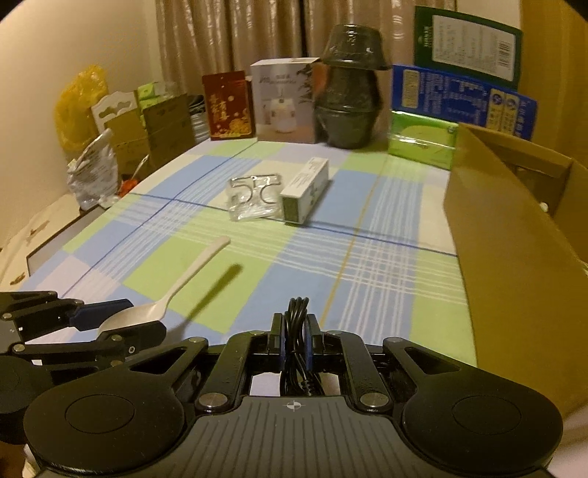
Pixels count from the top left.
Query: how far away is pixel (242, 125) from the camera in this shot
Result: Roughly 58.2 centimeters.
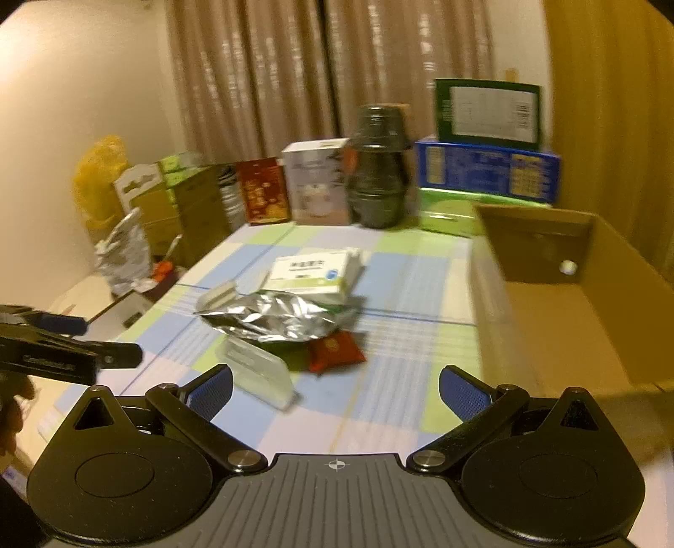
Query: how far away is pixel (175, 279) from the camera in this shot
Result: Roughly 113.7 centimeters.
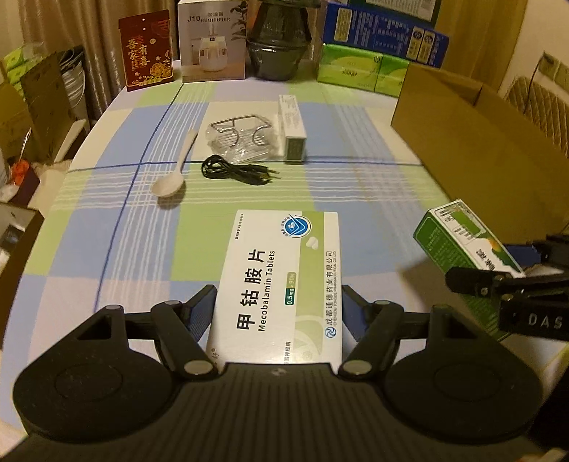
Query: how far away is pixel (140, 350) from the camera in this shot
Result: Roughly 17.5 centimeters.
